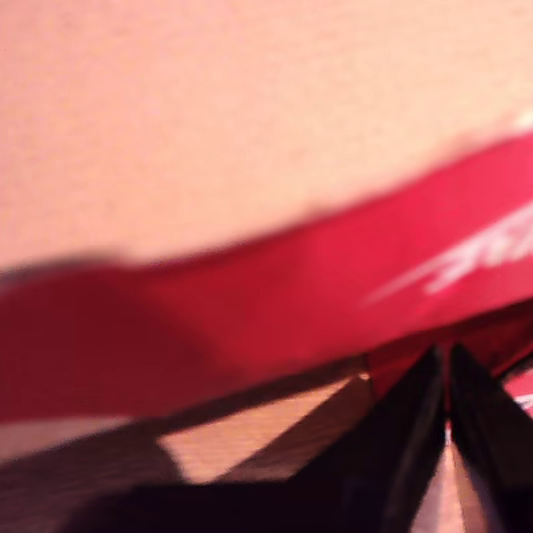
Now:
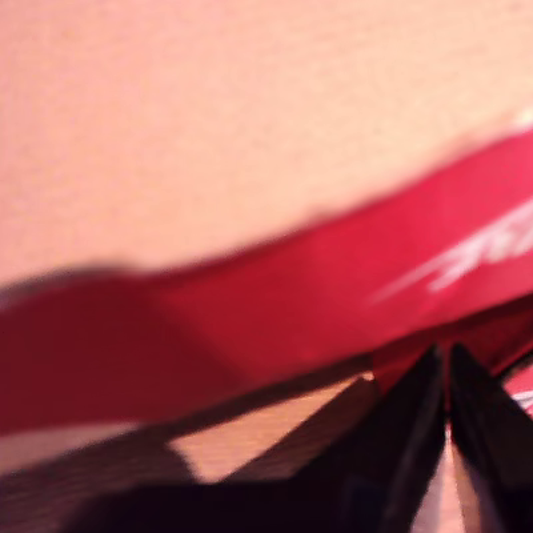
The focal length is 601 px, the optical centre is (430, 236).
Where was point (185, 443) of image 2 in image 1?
[181, 440]
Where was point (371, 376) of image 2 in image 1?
[367, 377]
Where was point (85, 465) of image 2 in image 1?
[81, 462]
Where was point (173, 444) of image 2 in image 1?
[169, 441]
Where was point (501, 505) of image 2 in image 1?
on the gripper
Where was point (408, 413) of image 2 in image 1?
on the gripper
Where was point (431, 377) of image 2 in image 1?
on the gripper
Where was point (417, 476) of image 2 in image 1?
on the gripper
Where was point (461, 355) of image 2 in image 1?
on the gripper
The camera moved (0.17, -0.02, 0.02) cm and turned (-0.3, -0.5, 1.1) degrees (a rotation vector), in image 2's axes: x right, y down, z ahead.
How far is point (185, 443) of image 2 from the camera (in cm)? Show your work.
Same point in image 1: (181, 440)
Lens distortion: small
Without the rotation = (181, 440) rotated by (0.3, 0.5, -1.1) degrees = (191, 440)
Shift in x = 191 − 185 = 6 px, too small to triangulate
Estimated depth ≈ 14.3 cm
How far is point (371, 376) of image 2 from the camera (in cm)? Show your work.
Same point in image 1: (367, 377)
Lens distortion: small
Without the rotation = (367, 377) rotated by (0.3, 0.5, -1.1) degrees = (375, 375)
Shift in x = 375 − 371 = 4 px, too small to triangulate
Estimated depth ≈ 17.6 cm
